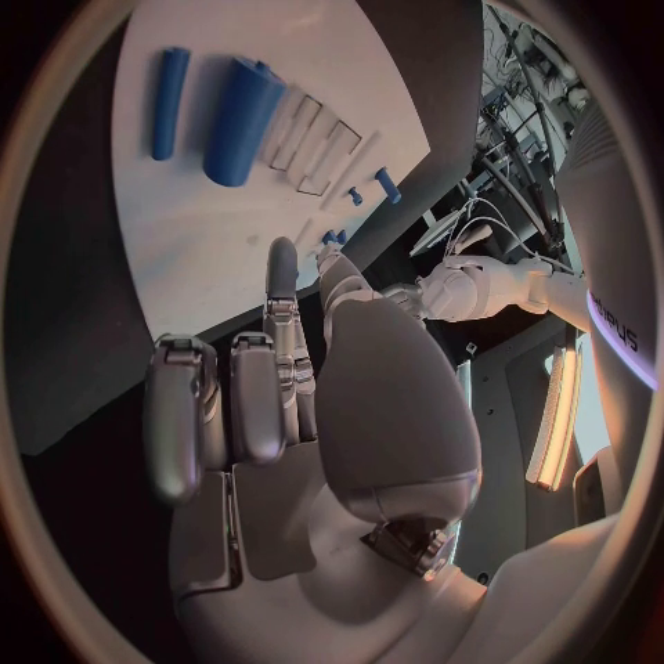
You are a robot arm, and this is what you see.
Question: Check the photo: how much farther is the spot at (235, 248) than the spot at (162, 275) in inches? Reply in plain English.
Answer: 2 inches.

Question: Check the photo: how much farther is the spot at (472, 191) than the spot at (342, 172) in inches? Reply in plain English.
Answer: 27 inches.

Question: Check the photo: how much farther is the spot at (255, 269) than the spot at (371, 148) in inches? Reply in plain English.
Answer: 3 inches.

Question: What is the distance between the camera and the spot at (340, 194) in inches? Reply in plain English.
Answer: 9 inches, roughly.

